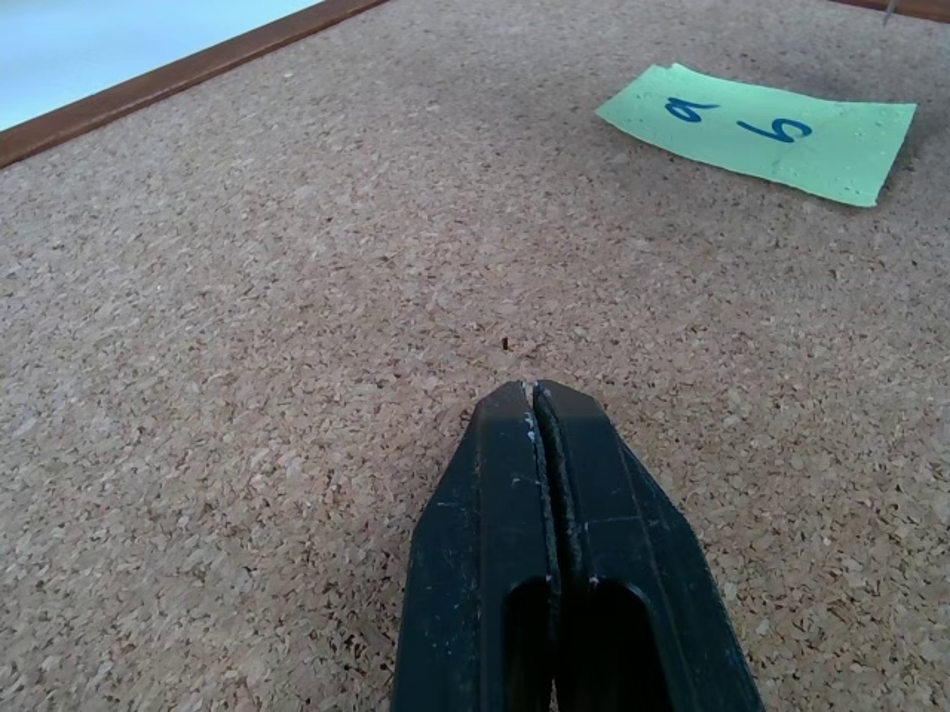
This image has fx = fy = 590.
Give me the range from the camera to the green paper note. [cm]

About 16.4 centimeters.

